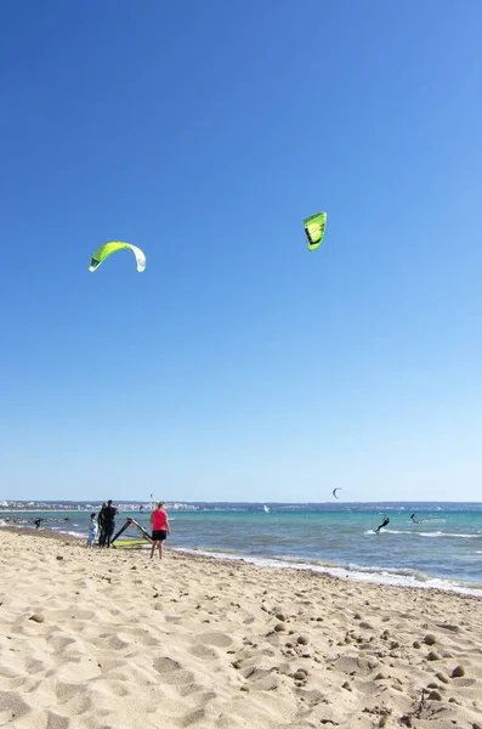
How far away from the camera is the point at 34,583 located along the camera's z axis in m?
7.03

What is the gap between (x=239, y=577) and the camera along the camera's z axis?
34.0 feet

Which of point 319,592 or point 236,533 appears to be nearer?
point 319,592

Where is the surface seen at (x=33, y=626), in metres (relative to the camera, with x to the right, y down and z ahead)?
(-1.83, 2.30, 4.84)

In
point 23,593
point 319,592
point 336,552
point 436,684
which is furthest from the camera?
point 336,552

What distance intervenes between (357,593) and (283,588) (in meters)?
1.43

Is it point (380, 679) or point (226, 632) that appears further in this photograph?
point (226, 632)

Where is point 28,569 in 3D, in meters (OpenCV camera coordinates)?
(-3.29, 3.17, 8.52)

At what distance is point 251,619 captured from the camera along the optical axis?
6.04 meters

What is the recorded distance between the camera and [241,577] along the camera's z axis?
10391 mm

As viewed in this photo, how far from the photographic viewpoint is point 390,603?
8.80 m

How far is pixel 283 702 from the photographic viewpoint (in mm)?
3619

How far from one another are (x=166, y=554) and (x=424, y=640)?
1125 centimetres

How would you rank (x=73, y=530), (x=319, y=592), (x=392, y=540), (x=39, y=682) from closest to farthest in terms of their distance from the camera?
(x=39, y=682) → (x=319, y=592) → (x=392, y=540) → (x=73, y=530)

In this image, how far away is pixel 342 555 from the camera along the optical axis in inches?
779

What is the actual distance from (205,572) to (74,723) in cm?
802

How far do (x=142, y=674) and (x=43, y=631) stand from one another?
1328 mm

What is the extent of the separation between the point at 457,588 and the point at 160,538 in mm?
6988

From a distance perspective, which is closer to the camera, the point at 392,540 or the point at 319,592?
the point at 319,592

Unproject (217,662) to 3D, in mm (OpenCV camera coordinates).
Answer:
(-183, 2364, 4359)

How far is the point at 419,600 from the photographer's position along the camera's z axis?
9.69 m

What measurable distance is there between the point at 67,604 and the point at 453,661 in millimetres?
3888

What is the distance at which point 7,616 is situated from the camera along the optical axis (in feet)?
16.8
